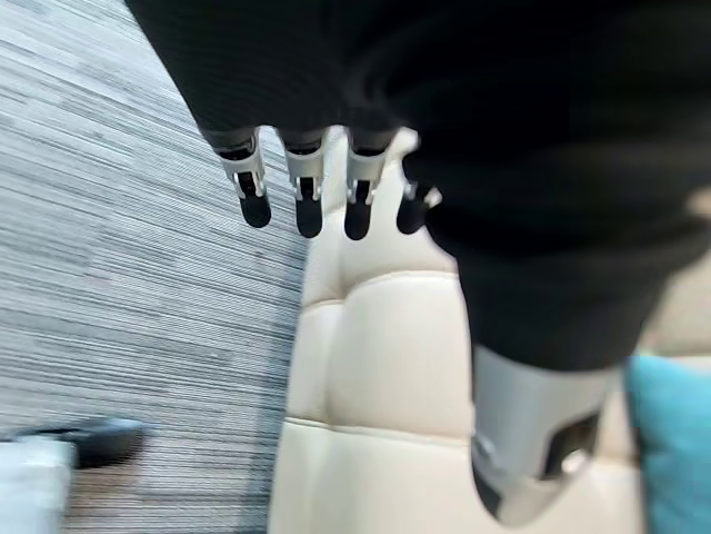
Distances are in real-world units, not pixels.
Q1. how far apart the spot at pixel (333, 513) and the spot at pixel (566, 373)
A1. Best guess: 42.6 centimetres.

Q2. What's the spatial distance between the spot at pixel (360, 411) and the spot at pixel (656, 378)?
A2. Just about 39.9 centimetres.

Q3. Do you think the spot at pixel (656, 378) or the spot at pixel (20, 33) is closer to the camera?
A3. The spot at pixel (656, 378) is the nearer one.

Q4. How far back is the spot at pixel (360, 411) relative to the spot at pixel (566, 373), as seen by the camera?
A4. By about 35.3 centimetres.

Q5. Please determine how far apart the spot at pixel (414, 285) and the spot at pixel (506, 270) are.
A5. Straight line: 35.5 centimetres.

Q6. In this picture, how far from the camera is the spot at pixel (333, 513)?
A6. Its depth is about 40.6 centimetres.

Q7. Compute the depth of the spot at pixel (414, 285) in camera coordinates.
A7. I'd say 41.4 centimetres.

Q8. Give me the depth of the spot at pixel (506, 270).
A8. Somewhere near 6.1 centimetres.

